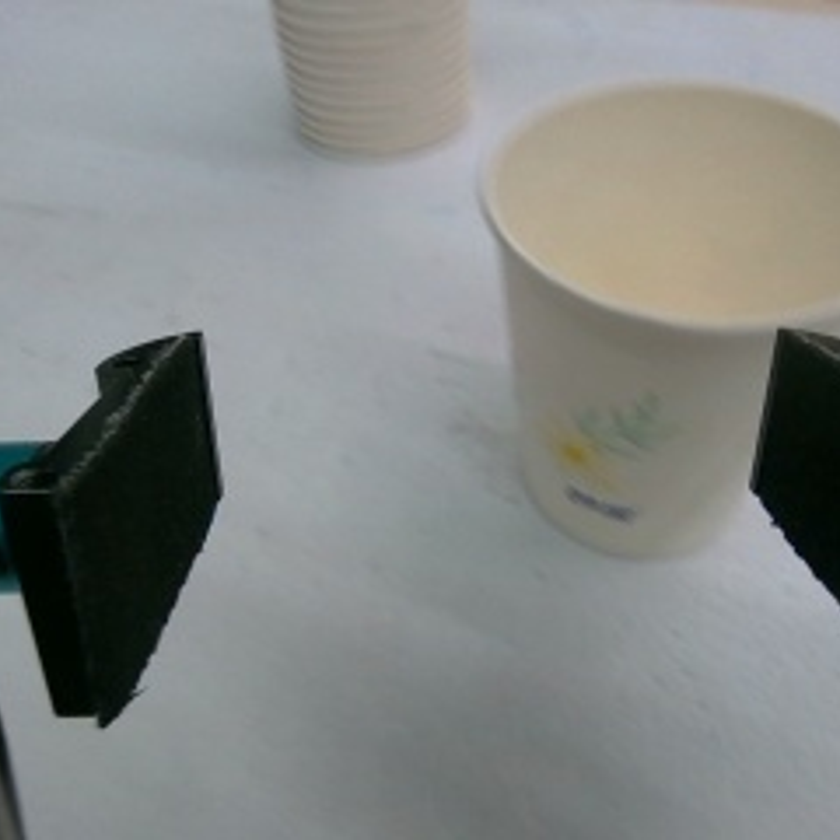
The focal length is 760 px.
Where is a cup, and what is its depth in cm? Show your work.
Position in the image: (698, 211)
Edge pixels: (521, 456), (780, 99)
Apparent size = sqrt((780 - 521)^2 + (456 - 99)^2) = 441 px
True size: about 8.7 cm
Depth = focal length * true size / apparent size = 760 * 8.7 / 441 = 15.0 cm
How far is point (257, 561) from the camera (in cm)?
17.8
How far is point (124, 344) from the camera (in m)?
0.230
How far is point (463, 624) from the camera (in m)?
0.164
